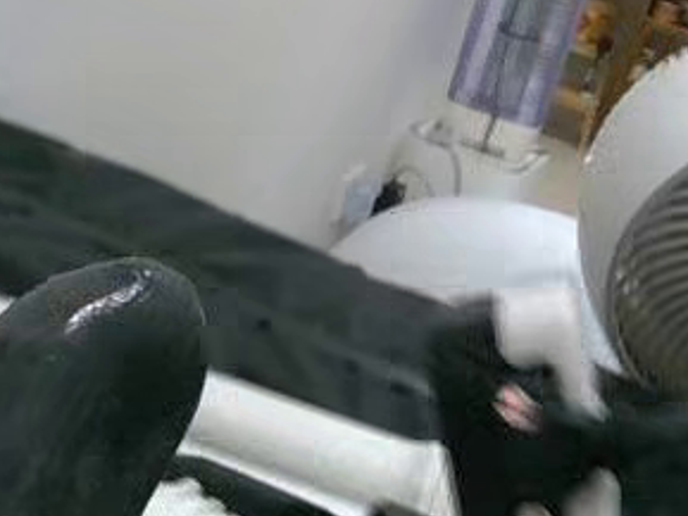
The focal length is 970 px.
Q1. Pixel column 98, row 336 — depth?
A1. Roughly 8.0 cm.

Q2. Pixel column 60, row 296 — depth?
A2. Roughly 8.5 cm.

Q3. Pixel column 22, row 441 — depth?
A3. Roughly 6.8 cm.

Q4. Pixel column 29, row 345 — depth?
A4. Roughly 7.6 cm.

